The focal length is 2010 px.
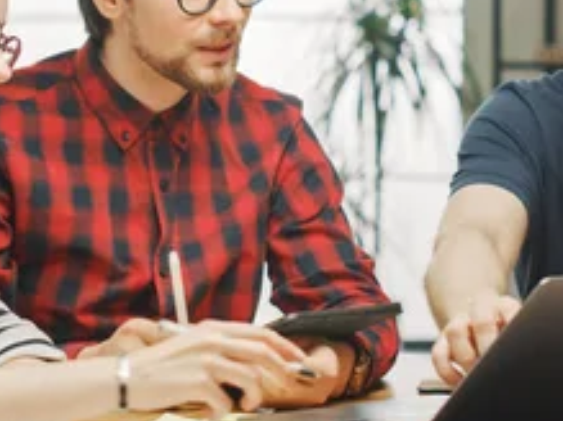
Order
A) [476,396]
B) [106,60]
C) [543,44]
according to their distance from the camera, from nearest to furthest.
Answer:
[476,396] < [106,60] < [543,44]

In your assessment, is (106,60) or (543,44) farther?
(543,44)

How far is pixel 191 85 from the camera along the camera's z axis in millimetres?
2448

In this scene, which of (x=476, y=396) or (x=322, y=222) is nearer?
(x=476, y=396)

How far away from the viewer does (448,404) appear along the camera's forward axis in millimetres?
1724

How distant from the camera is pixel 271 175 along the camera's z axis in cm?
257

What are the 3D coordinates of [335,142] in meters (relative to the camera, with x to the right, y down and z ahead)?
(0.15, -0.18, 5.42)

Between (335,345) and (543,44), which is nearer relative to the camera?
(335,345)

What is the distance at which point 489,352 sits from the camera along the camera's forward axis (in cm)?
166

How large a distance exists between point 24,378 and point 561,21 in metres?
3.88

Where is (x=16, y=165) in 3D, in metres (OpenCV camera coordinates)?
(-0.32, -0.05, 2.43)

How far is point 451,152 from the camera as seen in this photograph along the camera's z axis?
18.2ft

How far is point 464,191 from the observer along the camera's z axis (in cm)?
251

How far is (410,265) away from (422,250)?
61 millimetres

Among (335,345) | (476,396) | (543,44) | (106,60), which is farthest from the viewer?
(543,44)

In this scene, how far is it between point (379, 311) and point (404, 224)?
12.1 ft

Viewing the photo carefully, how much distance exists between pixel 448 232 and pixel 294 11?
3313 mm

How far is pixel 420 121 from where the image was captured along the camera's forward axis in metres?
5.31

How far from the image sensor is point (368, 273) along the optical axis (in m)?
2.59

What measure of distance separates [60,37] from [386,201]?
1652mm

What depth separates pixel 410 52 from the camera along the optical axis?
16.9 feet

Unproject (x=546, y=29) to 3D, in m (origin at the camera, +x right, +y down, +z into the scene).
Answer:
(0.70, -0.48, 5.33)

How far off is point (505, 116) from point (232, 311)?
429 millimetres
